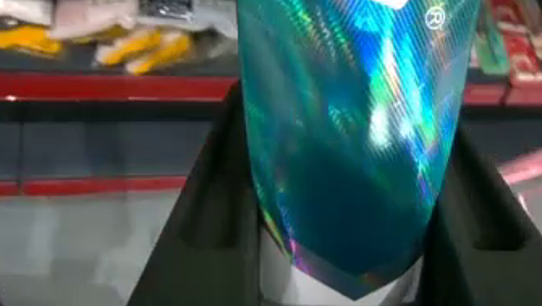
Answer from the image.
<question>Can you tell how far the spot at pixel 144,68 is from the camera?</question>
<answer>0.773 m</answer>
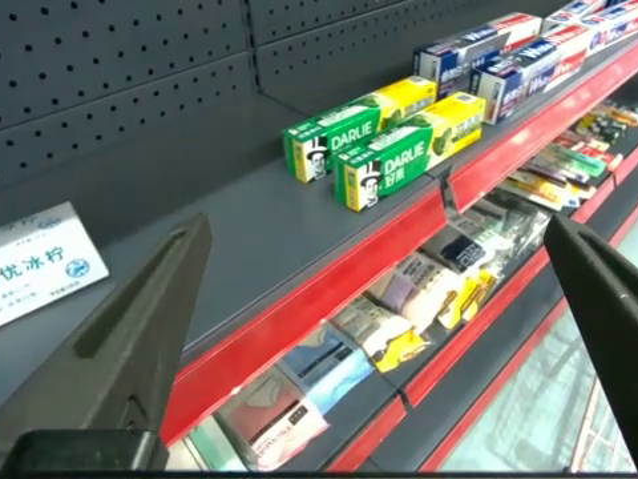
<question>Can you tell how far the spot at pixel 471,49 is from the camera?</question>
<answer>0.547 m</answer>
